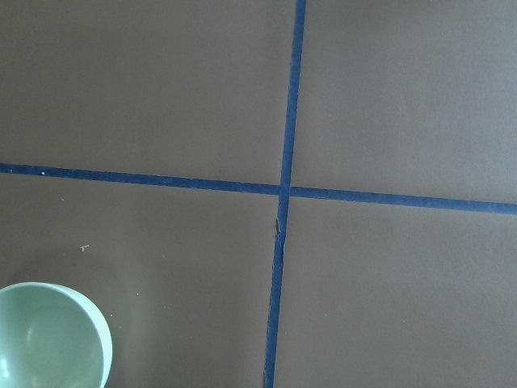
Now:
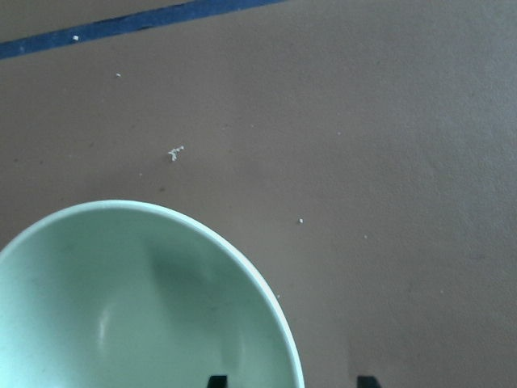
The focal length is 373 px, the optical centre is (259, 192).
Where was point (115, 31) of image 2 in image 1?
[65, 176]
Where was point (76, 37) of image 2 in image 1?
[43, 172]
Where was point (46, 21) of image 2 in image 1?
[27, 158]
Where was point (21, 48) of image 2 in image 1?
[11, 169]
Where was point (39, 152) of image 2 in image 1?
[11, 230]
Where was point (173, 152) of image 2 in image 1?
[83, 247]
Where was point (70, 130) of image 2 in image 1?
[31, 222]
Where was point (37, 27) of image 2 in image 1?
[22, 160]
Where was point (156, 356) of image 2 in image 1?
[54, 347]
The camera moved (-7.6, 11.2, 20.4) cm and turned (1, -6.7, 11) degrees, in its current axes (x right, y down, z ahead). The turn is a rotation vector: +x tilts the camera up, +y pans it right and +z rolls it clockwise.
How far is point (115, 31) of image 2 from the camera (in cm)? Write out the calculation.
In image 1: (65, 176)
Lens distortion: small
With the camera's turn undone = (65, 176) rotated by (-1, 6.7, -11) degrees = (118, 215)
Parallax in y = 215 − 31 = 184 px
Pixels from centre = 215 − 192 = 23 px
Depth = (focal length × move down − pixels from centre × move ahead) / parallax = (373 × 11.2 − 23 × 20.4) / 184 = (4177.6 − 469.2) / 184 = 3708.4 / 184 = 20.2 cm
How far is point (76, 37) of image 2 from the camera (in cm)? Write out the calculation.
In image 1: (43, 172)
Lens distortion: small
With the camera's turn undone = (43, 172) rotated by (-1, 6.7, -11) degrees = (98, 215)
Parallax in y = 215 − 37 = 178 px
Pixels from centre = 215 − 192 = 23 px
Depth = (focal length × move down − pixels from centre × move ahead) / parallax = (373 × 11.2 − 23 × 20.4) / 178 = (4177.6 − 469.2) / 178 = 3708.4 / 178 = 20.8 cm
